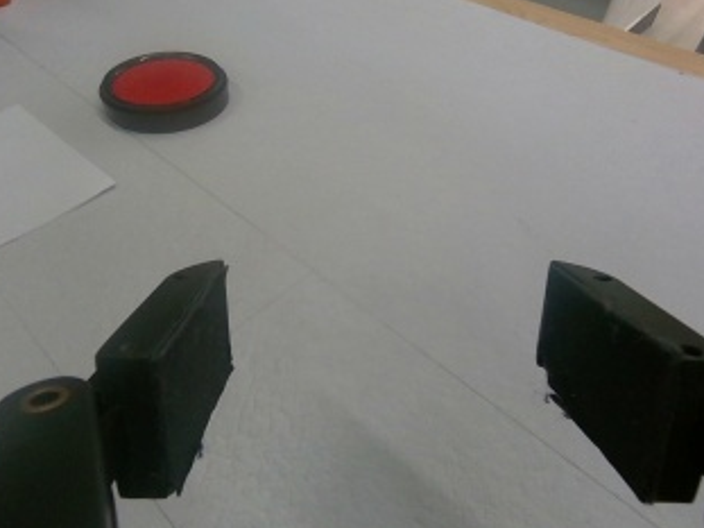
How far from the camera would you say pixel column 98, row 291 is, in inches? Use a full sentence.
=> In camera coordinates, pixel column 98, row 291 has a depth of 7.2 inches.
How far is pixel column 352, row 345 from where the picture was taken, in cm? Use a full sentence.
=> Pixel column 352, row 345 lies at roughly 17.3 centimetres from the camera.
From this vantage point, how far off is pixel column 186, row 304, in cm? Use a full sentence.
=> In this image, the depth of pixel column 186, row 304 is roughly 7.8 centimetres.
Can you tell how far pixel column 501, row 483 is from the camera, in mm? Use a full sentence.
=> In this image, the depth of pixel column 501, row 483 is roughly 143 millimetres.
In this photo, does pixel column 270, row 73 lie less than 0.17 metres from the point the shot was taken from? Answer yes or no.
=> no
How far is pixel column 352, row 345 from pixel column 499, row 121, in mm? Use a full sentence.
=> The segment joining pixel column 352, row 345 and pixel column 499, row 121 has a length of 172 millimetres.
